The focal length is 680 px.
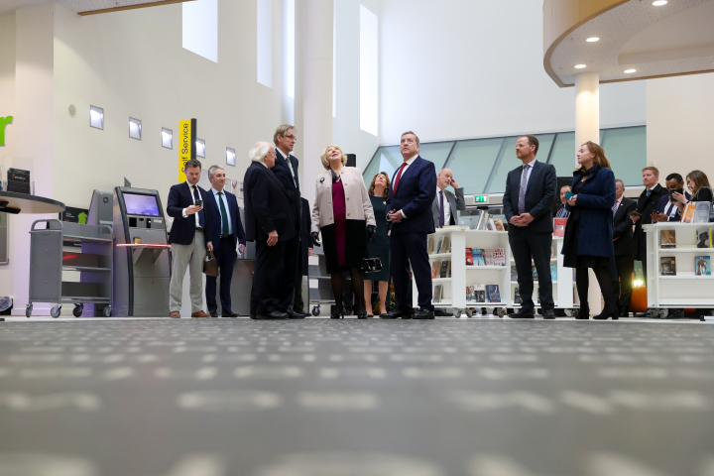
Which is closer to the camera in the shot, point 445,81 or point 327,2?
point 327,2

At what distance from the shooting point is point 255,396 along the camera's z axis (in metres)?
0.75

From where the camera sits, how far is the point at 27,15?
7.71 metres

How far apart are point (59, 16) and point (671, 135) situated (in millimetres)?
8804

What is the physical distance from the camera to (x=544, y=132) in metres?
14.2

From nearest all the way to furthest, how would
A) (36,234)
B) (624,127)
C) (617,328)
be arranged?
(617,328)
(36,234)
(624,127)

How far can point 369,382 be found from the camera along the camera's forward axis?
3.05 feet

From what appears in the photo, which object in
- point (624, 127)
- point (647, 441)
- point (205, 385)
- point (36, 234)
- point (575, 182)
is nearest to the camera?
point (647, 441)

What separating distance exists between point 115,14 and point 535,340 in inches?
313

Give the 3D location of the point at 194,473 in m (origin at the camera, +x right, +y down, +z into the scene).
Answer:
(-0.09, 0.13, 0.39)

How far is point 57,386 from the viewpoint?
2.97 ft

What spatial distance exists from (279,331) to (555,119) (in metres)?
12.6

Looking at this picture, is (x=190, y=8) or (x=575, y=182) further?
(x=190, y=8)

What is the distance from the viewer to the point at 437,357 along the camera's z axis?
1419 mm

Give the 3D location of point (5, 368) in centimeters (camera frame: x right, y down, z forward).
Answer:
(-63, 23, 122)

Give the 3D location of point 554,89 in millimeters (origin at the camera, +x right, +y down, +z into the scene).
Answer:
(4177, -3130, 14281)

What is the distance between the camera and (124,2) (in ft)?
24.7

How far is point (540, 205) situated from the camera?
500 centimetres

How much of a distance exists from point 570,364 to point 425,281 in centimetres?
347

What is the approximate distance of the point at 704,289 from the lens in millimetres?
6285

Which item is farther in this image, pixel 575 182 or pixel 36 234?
pixel 36 234

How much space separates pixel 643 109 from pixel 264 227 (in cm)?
1121

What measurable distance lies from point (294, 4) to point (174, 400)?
1237 cm
